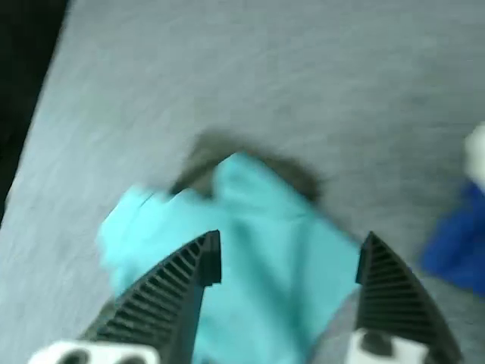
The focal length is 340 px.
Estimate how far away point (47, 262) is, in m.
0.361
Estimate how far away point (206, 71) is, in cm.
33.9
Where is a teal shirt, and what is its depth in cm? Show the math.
Position in the image: (265, 243)
Edge pixels: (137, 186), (316, 338)
Size in pixels = √((316 - 137)² + (338 - 186)²) = 235 px
Real size ≈ 21.7 cm
Distance = focal length × real size / size in pixels = 340 × 21.7 / 235 = 31.4 cm
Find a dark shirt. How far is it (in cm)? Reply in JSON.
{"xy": [220, 148], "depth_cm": 33.1}
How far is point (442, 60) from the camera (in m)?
0.308
